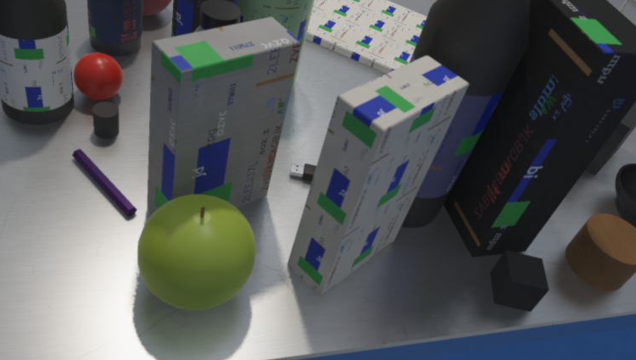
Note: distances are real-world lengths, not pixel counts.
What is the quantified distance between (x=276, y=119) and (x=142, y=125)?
16.2 cm

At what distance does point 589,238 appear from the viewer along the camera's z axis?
513 millimetres

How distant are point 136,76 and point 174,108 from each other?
0.241 m

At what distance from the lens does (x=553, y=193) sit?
1.567 feet

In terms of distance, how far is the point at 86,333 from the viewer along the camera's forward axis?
0.394 m

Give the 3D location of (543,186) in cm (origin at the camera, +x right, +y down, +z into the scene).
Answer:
(18.0, 0.5, 46.6)

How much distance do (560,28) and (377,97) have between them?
0.151 m

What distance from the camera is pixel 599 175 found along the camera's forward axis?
65.0 cm

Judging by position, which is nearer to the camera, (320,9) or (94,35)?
(94,35)

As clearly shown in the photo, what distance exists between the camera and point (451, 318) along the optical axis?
46.7cm

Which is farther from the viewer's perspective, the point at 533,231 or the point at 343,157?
the point at 533,231

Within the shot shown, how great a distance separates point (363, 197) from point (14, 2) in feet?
0.985

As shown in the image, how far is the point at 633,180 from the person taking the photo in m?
0.638

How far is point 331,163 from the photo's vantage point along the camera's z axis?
0.381m

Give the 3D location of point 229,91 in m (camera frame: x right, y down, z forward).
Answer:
(-0.059, -0.059, 0.395)

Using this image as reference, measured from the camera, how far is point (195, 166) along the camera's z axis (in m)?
0.424

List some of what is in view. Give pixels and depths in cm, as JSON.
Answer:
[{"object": "cap", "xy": [106, 120], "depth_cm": 51.0}, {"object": "block", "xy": [518, 281], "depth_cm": 46.5}, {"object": "box", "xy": [372, 168], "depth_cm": 36.2}]

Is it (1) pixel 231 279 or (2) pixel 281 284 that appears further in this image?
(2) pixel 281 284
